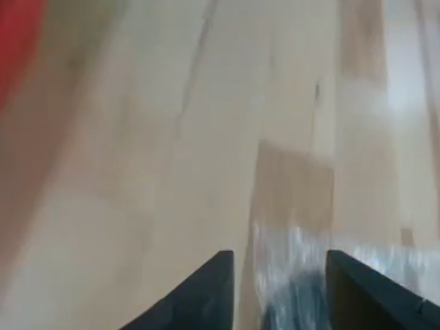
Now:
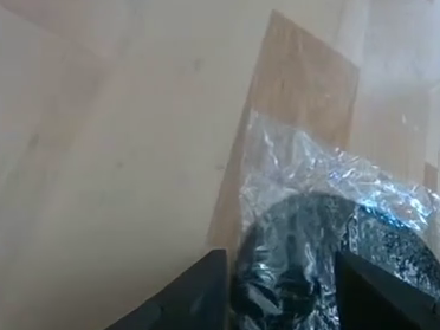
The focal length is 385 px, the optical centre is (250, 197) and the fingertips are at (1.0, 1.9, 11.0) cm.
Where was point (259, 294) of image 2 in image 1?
out of view
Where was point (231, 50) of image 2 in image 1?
[234, 183]
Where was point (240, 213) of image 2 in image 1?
[258, 301]
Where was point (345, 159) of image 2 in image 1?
[332, 240]
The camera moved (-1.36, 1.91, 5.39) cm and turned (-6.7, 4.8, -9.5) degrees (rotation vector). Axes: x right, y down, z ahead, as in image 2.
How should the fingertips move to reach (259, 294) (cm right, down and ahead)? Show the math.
In image 1: out of view, so can't triangulate
Depth by eye ≈ 11.2 cm
Right of the camera = (x - centre x) * depth / focal length = (259 - 250) * 11.2 / 385 = 0.3 cm
Down from the camera = (y - centre y) * depth / focal length = (294 - 197) * 11.2 / 385 = 2.8 cm
From the fingertips = (right, down, depth) - fingertips = (0.3, 2.8, 11.2) - (1.0, 1.9, 11.0) = (-0.7, 0.9, 0.2) cm
If I closed now, would that point be between the fingertips? yes
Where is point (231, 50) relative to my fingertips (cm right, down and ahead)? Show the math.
In image 1: (234, 183)
Lens distortion: small
Corrected for the turn = (234, 183) rotated by (6.7, -4.8, 9.5) degrees = (208, 132)
Parallax in y = 132 - 50 = 82 px
Pixels from centre = 132 - 197 = -65 px
Depth = (focal length * move down - pixels from centre * move ahead) / parallax = (385 * 1.91 - (-65) * 5.39) / 82 = (735.35 - (-350.35)) / 82 = 1085.7 / 82 = 13.2 cm
Right of the camera = (x - centre x) * depth / focal length = (231 - 250) * 13.2 / 385 = -0.7 cm
Down from the camera = (y - centre y) * depth / focal length = (50 - 197) * 13.2 / 385 = -5.0 cm
From the fingertips = (right, down, depth) - fingertips = (-0.7, -5.0, 13.2) - (1.0, 1.9, 11.0) = (-1.7, -6.9, 2.2) cm
If I closed now, would that point be between the fingertips? no
